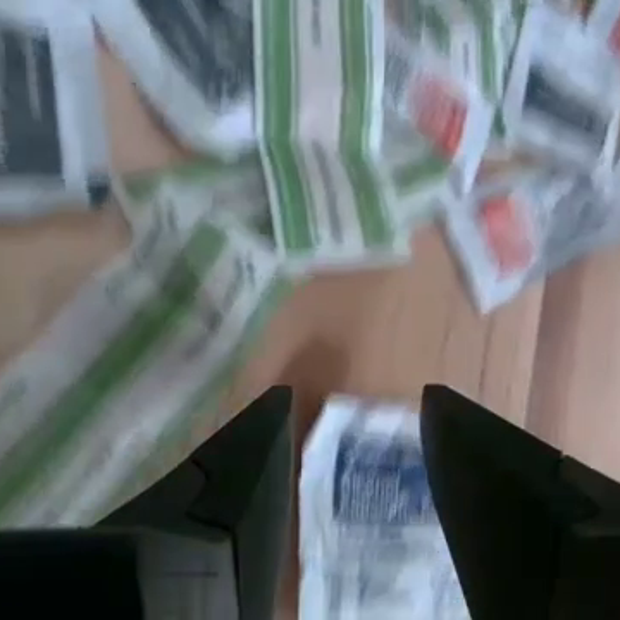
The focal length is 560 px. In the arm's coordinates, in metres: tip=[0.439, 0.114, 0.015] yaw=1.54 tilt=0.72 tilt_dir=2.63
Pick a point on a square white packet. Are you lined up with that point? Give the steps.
Square white packet: at (362, 500)
Going straight down, the gripper lands at: (316, 413)
Error right in the picture ≈ 0.013 m
Error up in the picture ≈ -0.020 m
Picture right, in the arm's axes = (cos(yaw), sin(yaw)) = (cos(1.54), sin(1.54)) = (0.031, 1.000)
Picture up, in the arm's axes = (-sin(yaw), cos(yaw)) = (-1.000, 0.031)
Move = error right * picture right + error up * picture up = 0.013 * (0.031, 1.000) + (-0.020) * (-1.000, 0.031) = (0.020, 0.012) m
Goal = tip + move = (0.439, 0.114) + (0.020, 0.012) = (0.459, 0.126) m
Distance to move = sqrt(0.020^2 + 0.012^2) = 0.023 m
Lined up (within 0.02 m)? 0.023 >= 0.02, so no
